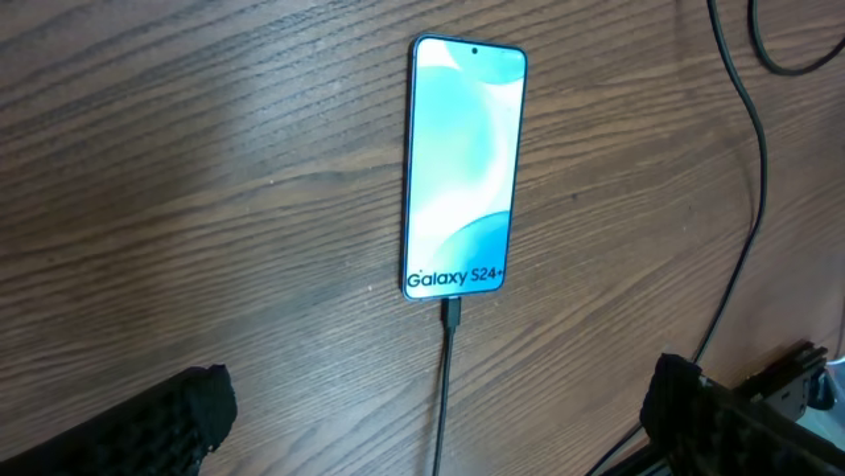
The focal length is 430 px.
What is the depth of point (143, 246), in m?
0.21
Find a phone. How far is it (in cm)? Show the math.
Position in the image: (468, 73)
Endpoints: (457, 295), (469, 40)
Span in pixels = sqrt((469 - 457)^2 + (295 - 40)^2) = 255 px
Actual span ≈ 15.7 cm
Depth = focal length * actual span / span in pixels = 430 * 15.7 / 255 = 26.5 cm
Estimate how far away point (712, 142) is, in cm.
36.1
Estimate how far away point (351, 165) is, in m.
0.25
